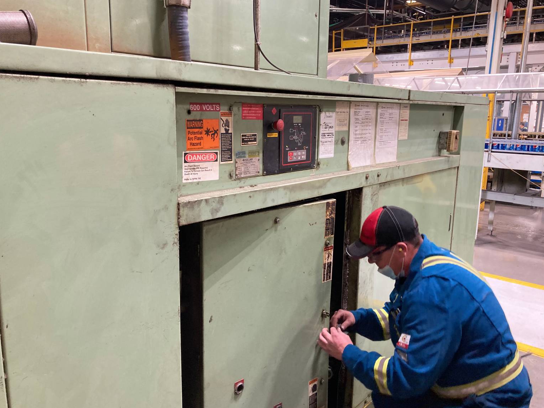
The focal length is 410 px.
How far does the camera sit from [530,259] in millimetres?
4730

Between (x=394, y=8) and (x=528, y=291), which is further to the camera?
(x=394, y=8)

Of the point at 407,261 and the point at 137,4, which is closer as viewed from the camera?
the point at 137,4

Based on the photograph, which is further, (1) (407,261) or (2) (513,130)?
(2) (513,130)

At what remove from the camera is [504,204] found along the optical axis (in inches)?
308

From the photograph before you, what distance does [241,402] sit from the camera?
132cm

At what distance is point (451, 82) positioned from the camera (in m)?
5.51

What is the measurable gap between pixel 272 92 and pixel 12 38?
2.14 feet

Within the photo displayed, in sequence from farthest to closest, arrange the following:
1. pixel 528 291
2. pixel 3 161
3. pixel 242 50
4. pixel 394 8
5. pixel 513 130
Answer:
pixel 394 8 → pixel 513 130 → pixel 528 291 → pixel 242 50 → pixel 3 161

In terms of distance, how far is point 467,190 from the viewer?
101 inches

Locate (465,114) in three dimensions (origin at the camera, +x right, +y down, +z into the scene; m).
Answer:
(1.12, -0.52, 2.40)

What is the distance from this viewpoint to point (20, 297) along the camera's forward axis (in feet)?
2.42

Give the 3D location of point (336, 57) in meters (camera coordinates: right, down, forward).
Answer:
(0.80, -1.82, 5.15)

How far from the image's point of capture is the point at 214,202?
1.07 metres

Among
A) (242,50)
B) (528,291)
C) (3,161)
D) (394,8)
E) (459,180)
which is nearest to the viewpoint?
(3,161)

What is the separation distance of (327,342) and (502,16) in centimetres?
646

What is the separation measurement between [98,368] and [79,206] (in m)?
0.35

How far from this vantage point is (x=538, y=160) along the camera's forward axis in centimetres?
457

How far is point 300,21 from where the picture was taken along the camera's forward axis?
1.55m

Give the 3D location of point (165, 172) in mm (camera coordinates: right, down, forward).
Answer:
(-238, -70, 924)

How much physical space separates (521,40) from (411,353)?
9270 millimetres

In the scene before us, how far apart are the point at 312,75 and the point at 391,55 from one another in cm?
823

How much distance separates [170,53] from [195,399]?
1.02 meters
